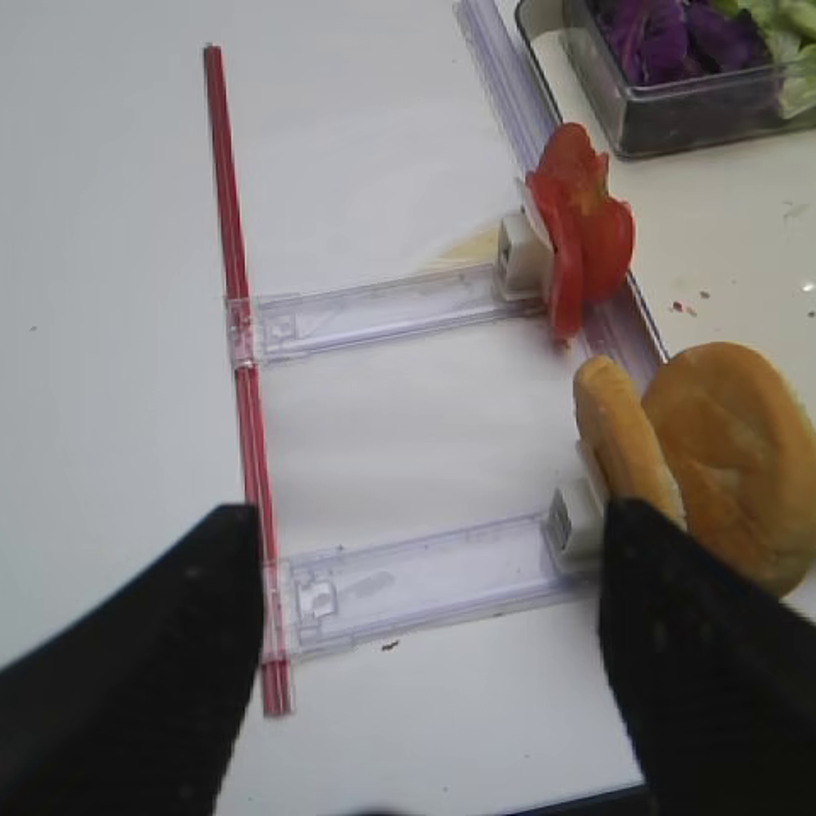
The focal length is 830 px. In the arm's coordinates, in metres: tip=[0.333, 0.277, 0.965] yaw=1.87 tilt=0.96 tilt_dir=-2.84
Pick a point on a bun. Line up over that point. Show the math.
Bun: at (736, 434)
Spot straight below the gripper: (434, 775)
Offset right in the picture ≈ 0.102 m
Offset up in the picture ≈ 0.090 m
Picture right, in the arm's axes = (cos(yaw), sin(yaw)) = (cos(1.87), sin(1.87)) = (-0.295, 0.956)
Picture up, in the arm's axes = (-sin(yaw), cos(yaw)) = (-0.956, -0.295)
Move = offset right · picture right + offset up · picture up = 0.102 · (-0.295, 0.956) + 0.090 · (-0.956, -0.295) = (-0.116, 0.071) m
Target = tip + move = (0.333, 0.277) + (-0.116, 0.071) = (0.217, 0.348) m
Length of the move = √((-0.116)² + 0.071²) = 0.136 m
Lined up to begin with (within 0.02 m)? 0.136 ≥ 0.02, so no
